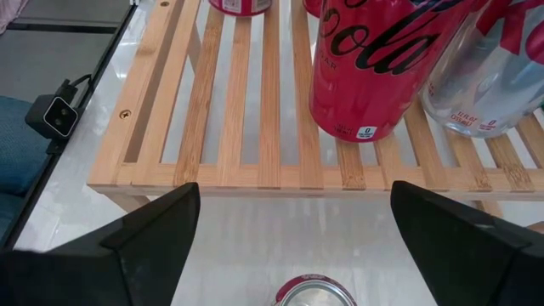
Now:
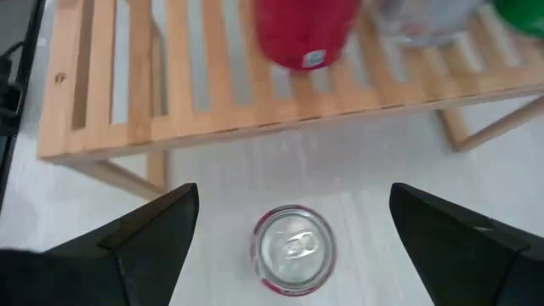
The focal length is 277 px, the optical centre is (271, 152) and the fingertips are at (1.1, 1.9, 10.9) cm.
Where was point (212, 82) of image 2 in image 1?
[262, 139]
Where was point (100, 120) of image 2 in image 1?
[151, 158]
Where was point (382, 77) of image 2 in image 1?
[430, 161]
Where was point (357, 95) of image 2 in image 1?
[403, 174]
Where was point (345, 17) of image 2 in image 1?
[400, 100]
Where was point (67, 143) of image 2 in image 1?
[117, 174]
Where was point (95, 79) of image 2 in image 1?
[155, 120]
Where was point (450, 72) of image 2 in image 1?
[498, 165]
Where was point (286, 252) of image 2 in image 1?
out of view
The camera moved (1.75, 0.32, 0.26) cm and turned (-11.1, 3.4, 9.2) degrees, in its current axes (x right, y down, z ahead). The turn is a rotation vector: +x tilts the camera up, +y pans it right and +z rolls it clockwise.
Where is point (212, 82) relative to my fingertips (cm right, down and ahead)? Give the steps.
In image 1: (262, 139)
Lens distortion: small
Corrected for the turn = (262, 139) rotated by (11.1, -3.4, -9.2) degrees = (239, 87)
Parallax in x = 239 - 212 = 27 px
Pixels from centre = 239 - 271 = -32 px
Depth = (focal length · move right - pixels from centre · move ahead) / parallax = (277 · 1.75 - (-32) · 0.26) / 27 = (484.75 - (-8.32)) / 27 = 493.07 / 27 = 18.3 cm
Right of the camera = (x - centre x) · depth / focal length = (212 - 271) · 18.3 / 277 = -3.9 cm
Down from the camera = (y - centre y) · depth / focal length = (82 - 152) · 18.3 / 277 = -4.6 cm
From the fingertips = (right, down, depth) - fingertips = (-3.9, -4.6, 18.3) - (1.1, 1.9, 10.9) = (-5.0, -6.5, 7.4) cm
Is that point where the fingertips would close? no
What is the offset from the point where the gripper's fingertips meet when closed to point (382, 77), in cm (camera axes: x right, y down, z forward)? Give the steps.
In image 1: (430, 161)
Lens distortion: small
Corrected for the turn = (430, 161) rotated by (11.1, -3.4, -9.2) degrees = (407, 84)
Parallax in x = 407 - 382 = 25 px
Pixels from centre = 407 - 271 = 136 px
Depth = (focal length · move right - pixels from centre · move ahead) / parallax = (277 · 1.75 - 136 · 0.26) / 25 = (484.75 - 35.36) / 25 = 449.39 / 25 = 18.0 cm
Right of the camera = (x - centre x) · depth / focal length = (382 - 271) · 18.0 / 277 = 7.2 cm
Down from the camera = (y - centre y) · depth / focal length = (77 - 152) · 18.0 / 277 = -4.9 cm
From the fingertips = (right, down, depth) - fingertips = (7.2, -4.9, 18.0) - (1.1, 1.9, 10.9) = (6.1, -6.8, 7.1) cm
Is that point where the fingertips would close? no
